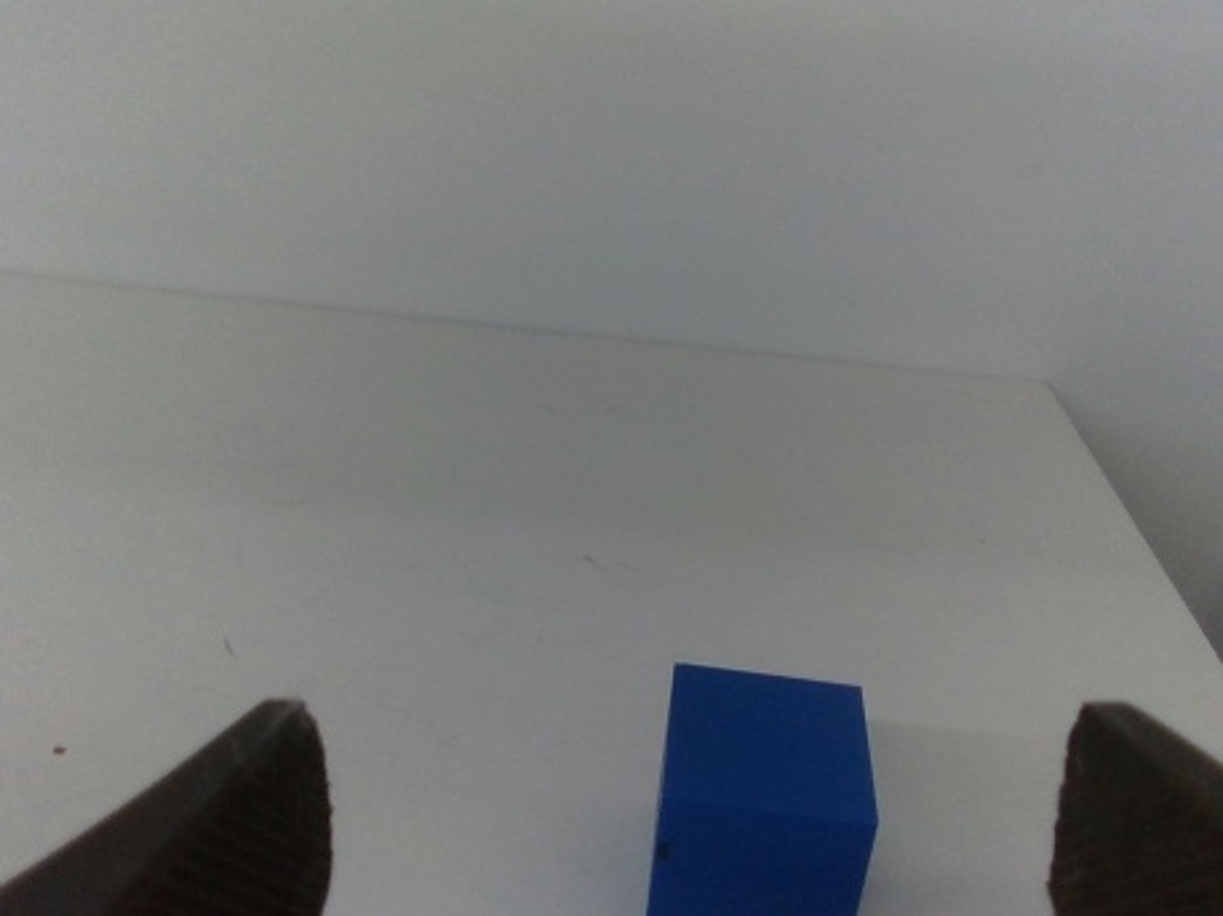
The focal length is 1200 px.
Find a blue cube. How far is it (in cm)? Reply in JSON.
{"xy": [770, 815], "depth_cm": 26.3}
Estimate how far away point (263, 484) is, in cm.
47.6
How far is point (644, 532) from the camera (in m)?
0.468
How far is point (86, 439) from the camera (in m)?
0.499
